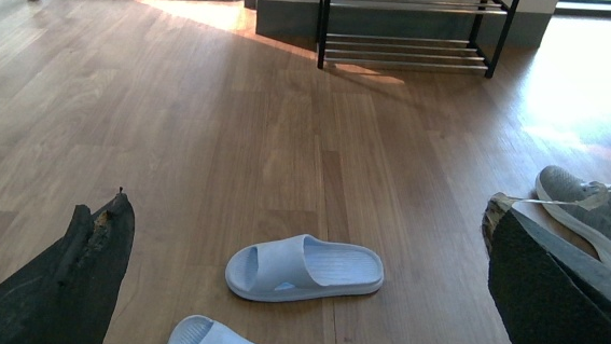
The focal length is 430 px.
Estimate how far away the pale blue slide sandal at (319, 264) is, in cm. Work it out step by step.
Real span ≈ 24.2 cm
Edges: (225, 274), (380, 259)
Apparent span = √((380 - 225)² + (274 - 259)²) = 156 px
Distance = focal length × real span / apparent span = 430 × 24.2 / 156 = 66.7 cm
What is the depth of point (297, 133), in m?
0.964
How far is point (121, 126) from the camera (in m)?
0.974
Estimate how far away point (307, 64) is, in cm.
126.4
